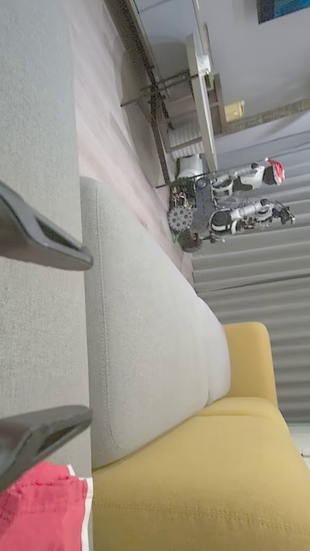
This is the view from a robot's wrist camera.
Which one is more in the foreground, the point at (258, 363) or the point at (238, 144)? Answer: point at (258, 363)
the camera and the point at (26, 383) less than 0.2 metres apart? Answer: no
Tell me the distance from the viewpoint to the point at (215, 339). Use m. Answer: 2.10
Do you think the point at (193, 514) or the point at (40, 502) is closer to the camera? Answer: point at (40, 502)
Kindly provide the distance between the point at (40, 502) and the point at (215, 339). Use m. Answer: 1.95
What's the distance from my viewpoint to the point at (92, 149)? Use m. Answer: 1.62
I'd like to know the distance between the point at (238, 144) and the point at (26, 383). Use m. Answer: 4.12
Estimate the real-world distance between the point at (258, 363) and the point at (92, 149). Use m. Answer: 1.95
